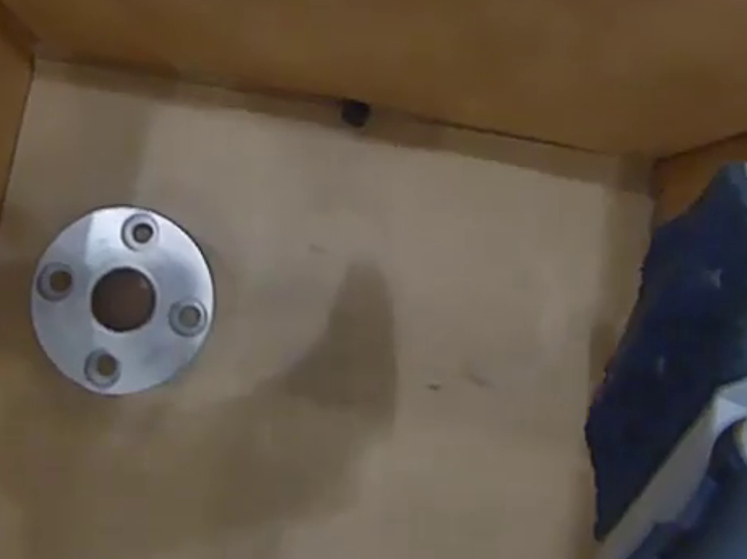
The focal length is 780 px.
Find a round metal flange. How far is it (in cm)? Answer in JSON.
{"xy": [120, 290], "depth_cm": 24.9}
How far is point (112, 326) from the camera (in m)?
0.246
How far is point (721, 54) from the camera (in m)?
0.163
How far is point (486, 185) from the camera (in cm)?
26.4
